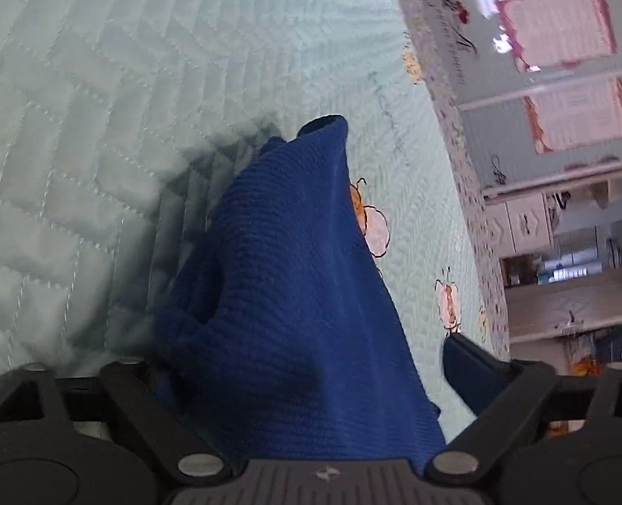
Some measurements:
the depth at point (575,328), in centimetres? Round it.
247 cm
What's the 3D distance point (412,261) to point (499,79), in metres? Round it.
2.09 m
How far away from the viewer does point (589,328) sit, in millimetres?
2438 mm
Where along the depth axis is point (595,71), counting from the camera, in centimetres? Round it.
187 cm
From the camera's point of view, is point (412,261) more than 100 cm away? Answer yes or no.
no
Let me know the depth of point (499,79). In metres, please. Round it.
2.10 m
